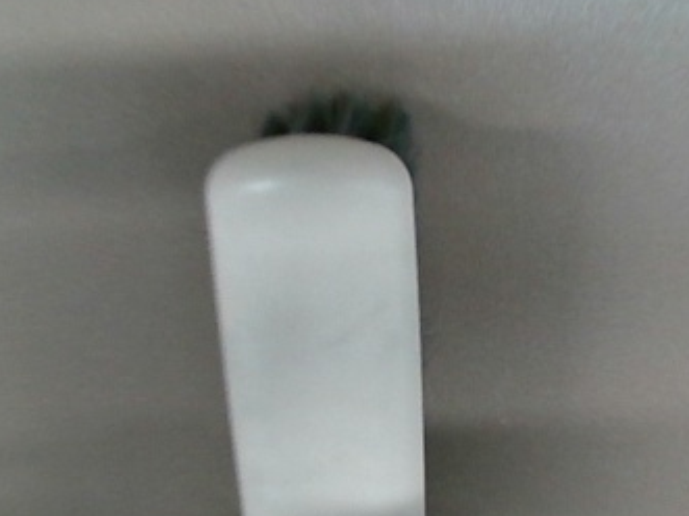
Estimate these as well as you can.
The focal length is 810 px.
camera depth of point <550, 404> = 8 inches.
Euclidean distance point <329, 67> to point <598, 215> = 3 inches.
farther of point <598, 215> and point <346, 188> = Point <598, 215>.
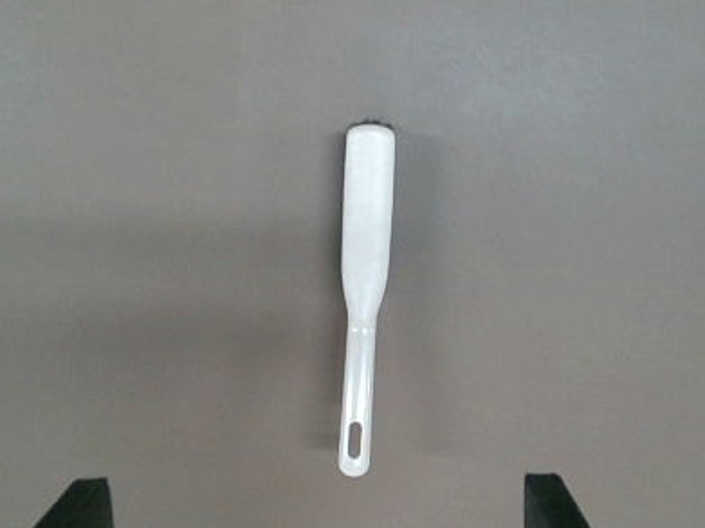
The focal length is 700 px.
camera depth of point <100, 276> = 25 inches.
Euclidean distance point <401, 294> to point <193, 100> = 10 inches.
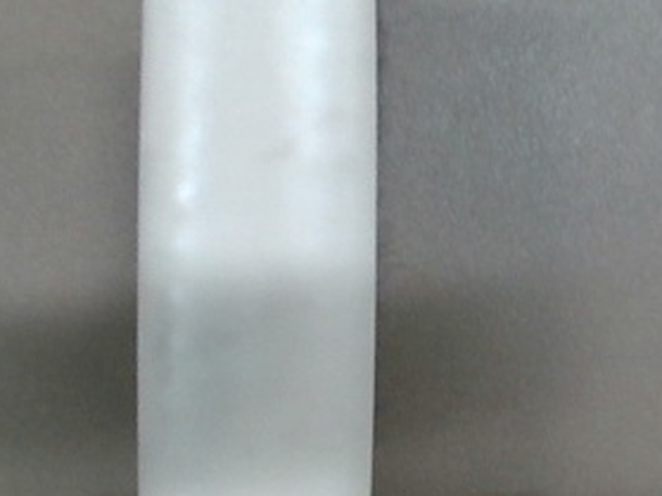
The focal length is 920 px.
camera depth of point <43, 112> = 8 inches.
Euclidean distance point <124, 461> to point <523, 245> = 4 inches.
